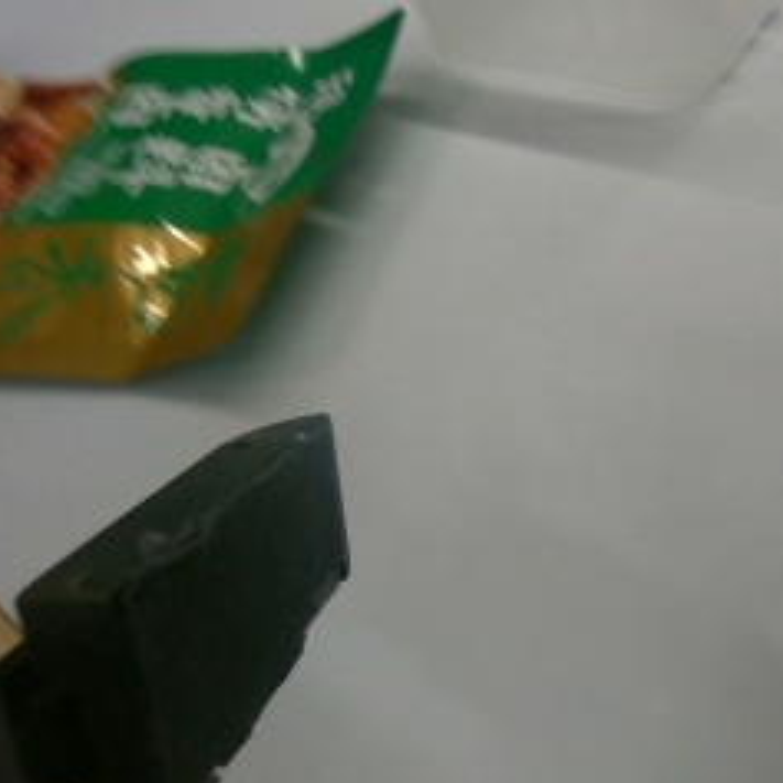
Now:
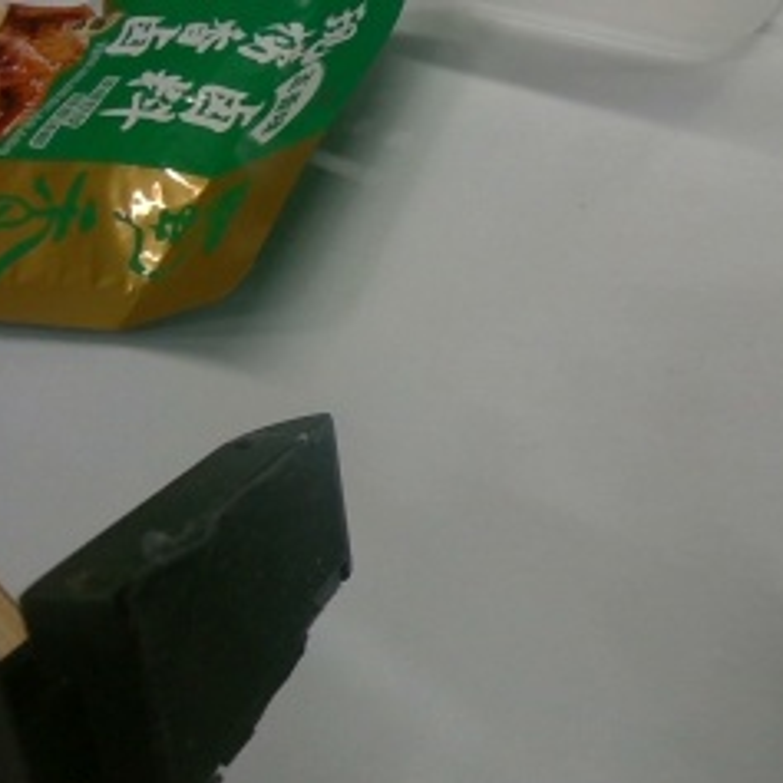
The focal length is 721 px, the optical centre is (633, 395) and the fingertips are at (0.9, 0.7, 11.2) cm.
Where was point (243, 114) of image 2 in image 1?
[242, 176]
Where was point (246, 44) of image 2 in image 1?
[243, 111]
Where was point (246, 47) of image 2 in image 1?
[244, 114]
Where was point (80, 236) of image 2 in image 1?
[91, 295]
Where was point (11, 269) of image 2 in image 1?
[27, 328]
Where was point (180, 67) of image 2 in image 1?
[183, 135]
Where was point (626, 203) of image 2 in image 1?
[598, 245]
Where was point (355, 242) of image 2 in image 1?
[345, 291]
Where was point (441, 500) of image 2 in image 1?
[433, 518]
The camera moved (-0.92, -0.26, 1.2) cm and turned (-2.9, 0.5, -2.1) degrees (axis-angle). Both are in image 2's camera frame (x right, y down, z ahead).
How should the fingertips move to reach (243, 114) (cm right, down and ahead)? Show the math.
Match in image 1: (242, 176)
Lens distortion: small
With the camera's turn undone = (242, 176) rotated by (2.9, -0.5, 2.1) degrees = (236, 120)
Parallax in x = 236 - 243 = -7 px, too small to triangulate
Estimated depth ~ 23.6 cm
Right of the camera ~ -12.9 cm
Down from the camera ~ -9.3 cm
From the fingertips = (right, down, depth) - fingertips = (-12.9, -9.3, 23.6) - (0.9, 0.7, 11.2) = (-13.8, -10.0, 12.4) cm
Would closing now pinch that exact spot? no
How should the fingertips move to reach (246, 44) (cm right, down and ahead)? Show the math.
Match in image 1: (243, 111)
Lens distortion: small
With the camera's turn undone = (243, 111) rotated by (2.9, -0.5, 2.1) degrees = (238, 52)
Parallax in x = 238 - 246 = -8 px, too small to triangulate
Estimated depth ~ 25.1 cm
Right of the camera ~ -13.6 cm
Down from the camera ~ -12.4 cm
From the fingertips = (right, down, depth) - fingertips = (-13.6, -12.4, 25.1) - (0.9, 0.7, 11.2) = (-14.5, -13.1, 13.9) cm
Would closing now pinch that exact spot? no
